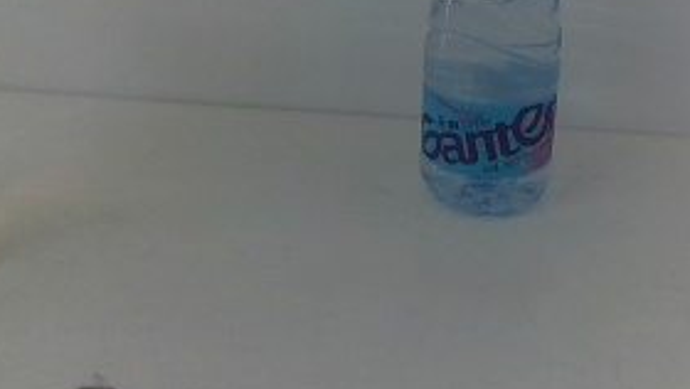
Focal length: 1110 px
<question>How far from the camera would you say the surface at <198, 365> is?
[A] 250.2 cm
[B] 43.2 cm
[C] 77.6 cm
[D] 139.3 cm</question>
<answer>[B] 43.2 cm</answer>
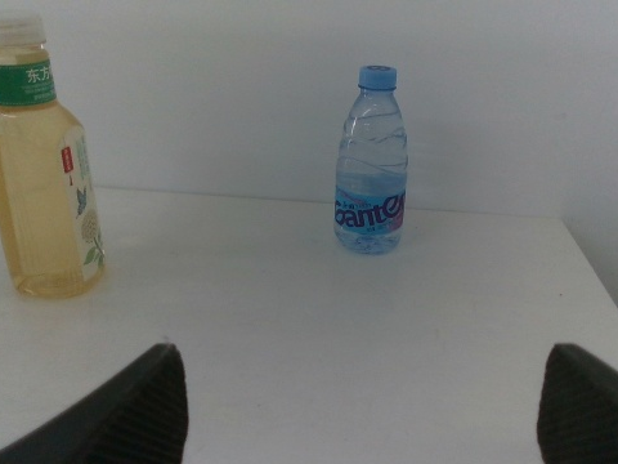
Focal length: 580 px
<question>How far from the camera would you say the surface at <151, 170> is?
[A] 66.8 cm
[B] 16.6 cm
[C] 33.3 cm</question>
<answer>[A] 66.8 cm</answer>
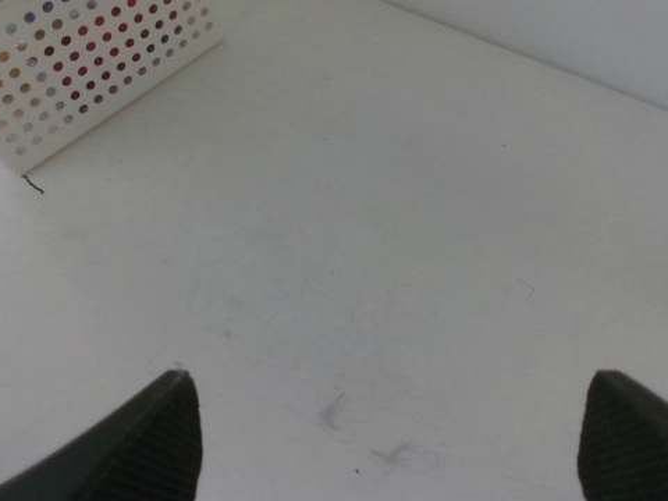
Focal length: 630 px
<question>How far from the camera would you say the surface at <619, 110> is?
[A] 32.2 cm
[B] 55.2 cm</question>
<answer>[B] 55.2 cm</answer>
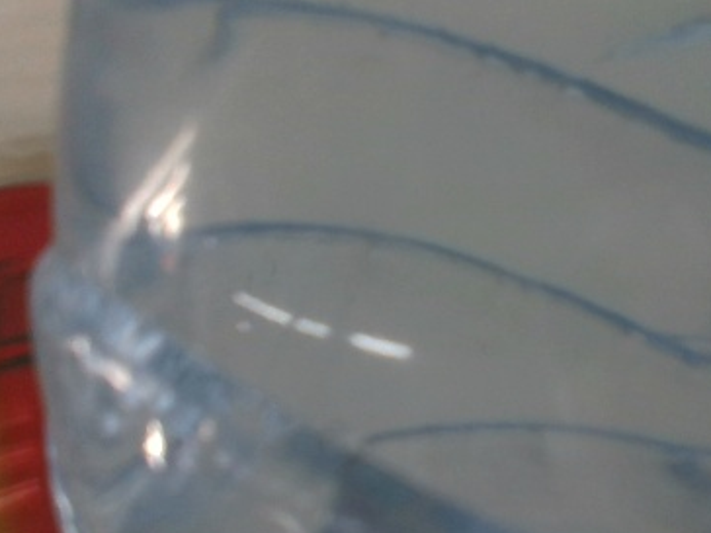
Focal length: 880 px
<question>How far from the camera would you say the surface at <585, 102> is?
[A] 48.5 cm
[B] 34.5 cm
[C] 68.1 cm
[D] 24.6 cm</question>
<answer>[B] 34.5 cm</answer>
